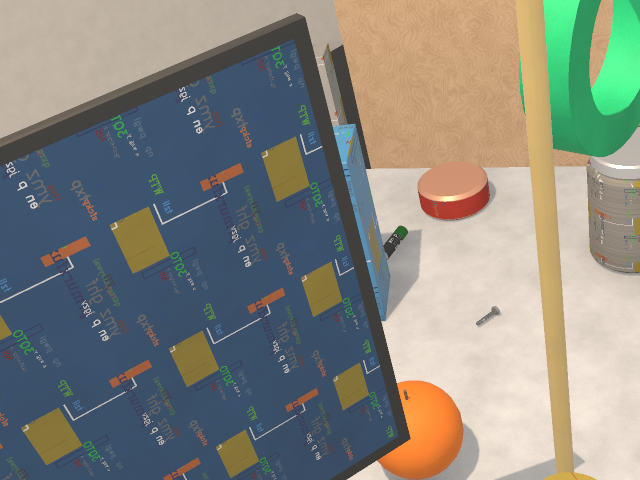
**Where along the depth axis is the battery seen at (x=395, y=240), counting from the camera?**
89.8 cm

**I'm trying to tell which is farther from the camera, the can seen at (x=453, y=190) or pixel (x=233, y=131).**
the can seen at (x=453, y=190)

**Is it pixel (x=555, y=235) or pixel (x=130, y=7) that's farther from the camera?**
pixel (x=130, y=7)

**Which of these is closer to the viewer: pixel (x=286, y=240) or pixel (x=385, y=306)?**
pixel (x=286, y=240)

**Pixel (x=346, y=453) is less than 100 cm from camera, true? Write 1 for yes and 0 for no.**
1

